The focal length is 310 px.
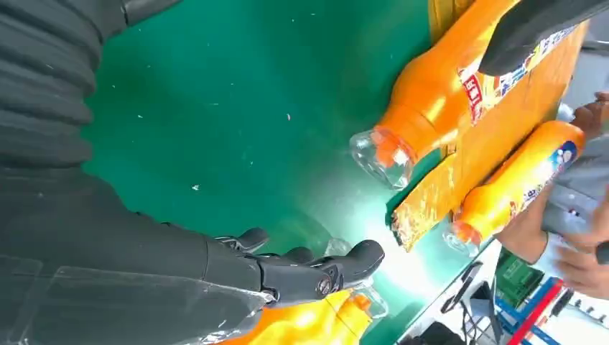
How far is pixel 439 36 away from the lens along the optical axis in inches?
12.19

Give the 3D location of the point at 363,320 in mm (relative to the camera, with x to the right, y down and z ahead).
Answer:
(75, 187, 398)

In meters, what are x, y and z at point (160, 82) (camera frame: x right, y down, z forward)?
(-0.087, -0.055, 0.185)

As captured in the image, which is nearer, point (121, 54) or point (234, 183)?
point (121, 54)

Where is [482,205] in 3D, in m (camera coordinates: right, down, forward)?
(0.282, 0.049, 0.493)

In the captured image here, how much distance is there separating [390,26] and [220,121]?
0.171m

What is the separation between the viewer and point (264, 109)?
23.6cm

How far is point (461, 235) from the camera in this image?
503 mm

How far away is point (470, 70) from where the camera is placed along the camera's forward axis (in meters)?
0.273

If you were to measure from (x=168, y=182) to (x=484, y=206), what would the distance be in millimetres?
470

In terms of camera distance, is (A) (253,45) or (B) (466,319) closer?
(A) (253,45)

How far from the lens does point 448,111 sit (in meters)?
0.280

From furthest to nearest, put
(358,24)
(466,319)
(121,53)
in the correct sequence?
(466,319) > (358,24) > (121,53)

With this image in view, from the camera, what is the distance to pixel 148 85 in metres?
0.182

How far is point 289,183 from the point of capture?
0.947 feet

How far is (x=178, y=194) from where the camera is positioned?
0.744 ft

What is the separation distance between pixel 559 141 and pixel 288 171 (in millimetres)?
498

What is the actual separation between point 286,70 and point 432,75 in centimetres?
13.5

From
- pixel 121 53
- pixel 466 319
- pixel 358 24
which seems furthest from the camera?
pixel 466 319

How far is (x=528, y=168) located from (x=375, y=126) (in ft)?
1.149

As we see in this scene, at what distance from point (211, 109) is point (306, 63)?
0.267ft

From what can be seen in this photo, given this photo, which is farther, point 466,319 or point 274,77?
point 466,319

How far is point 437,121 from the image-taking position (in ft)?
0.922
